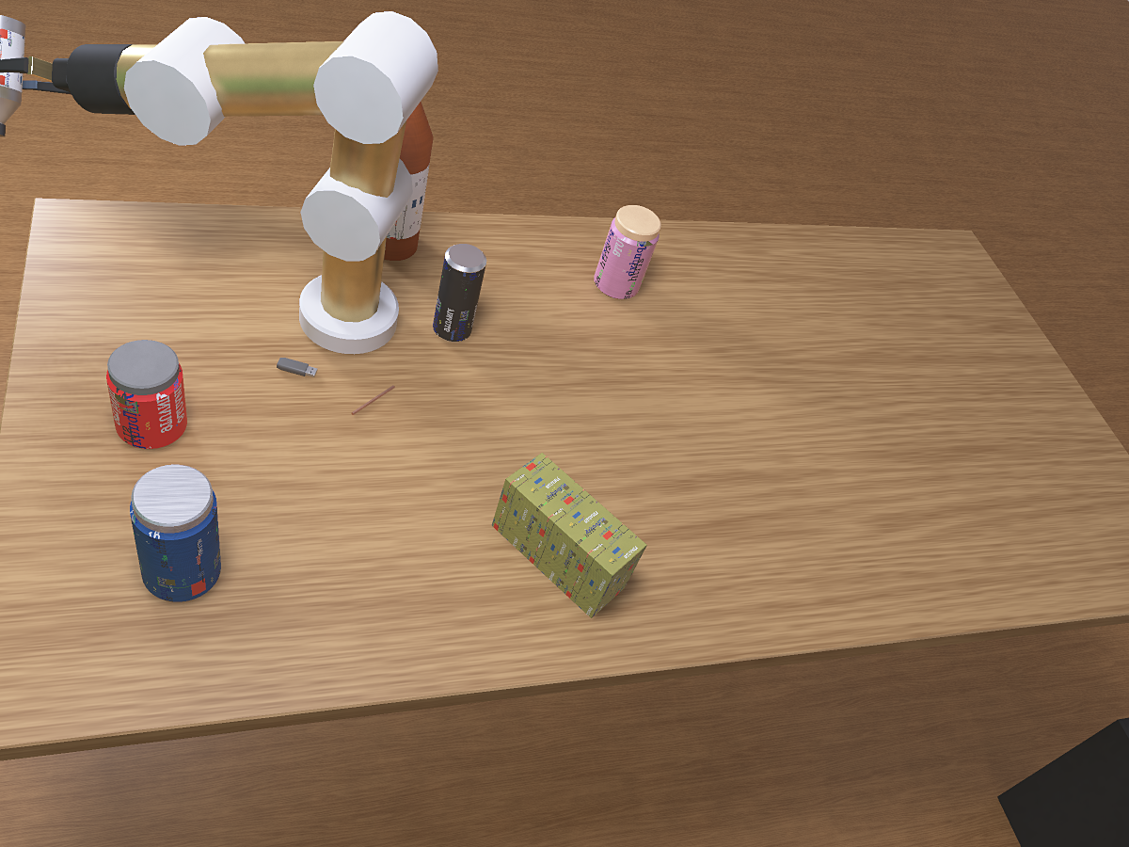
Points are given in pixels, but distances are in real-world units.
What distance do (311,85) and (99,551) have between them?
531 mm

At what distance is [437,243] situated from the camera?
145.5cm

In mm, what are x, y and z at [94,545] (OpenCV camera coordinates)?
(-490, 127, 1032)

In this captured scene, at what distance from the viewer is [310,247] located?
4.559 feet

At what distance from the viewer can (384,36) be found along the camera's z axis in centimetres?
100.9

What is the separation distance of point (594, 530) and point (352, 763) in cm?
99.2

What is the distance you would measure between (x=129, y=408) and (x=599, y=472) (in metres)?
0.549

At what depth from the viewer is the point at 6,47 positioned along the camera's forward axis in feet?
3.796

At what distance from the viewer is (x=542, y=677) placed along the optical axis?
1051 mm

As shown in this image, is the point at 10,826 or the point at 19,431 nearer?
the point at 19,431

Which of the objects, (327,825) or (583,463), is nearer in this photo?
(583,463)

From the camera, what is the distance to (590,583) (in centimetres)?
107.5

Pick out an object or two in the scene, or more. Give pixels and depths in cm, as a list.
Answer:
- box (566, 534): 106.1 cm
- jar (176, 532): 91.9 cm

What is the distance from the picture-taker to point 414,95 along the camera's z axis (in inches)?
40.38

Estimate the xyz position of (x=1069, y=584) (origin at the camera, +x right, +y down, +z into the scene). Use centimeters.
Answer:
(66.5, 21.3, 130.4)

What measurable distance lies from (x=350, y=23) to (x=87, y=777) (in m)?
2.619

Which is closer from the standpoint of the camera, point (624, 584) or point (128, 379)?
point (128, 379)

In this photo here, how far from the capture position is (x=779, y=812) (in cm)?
193.7
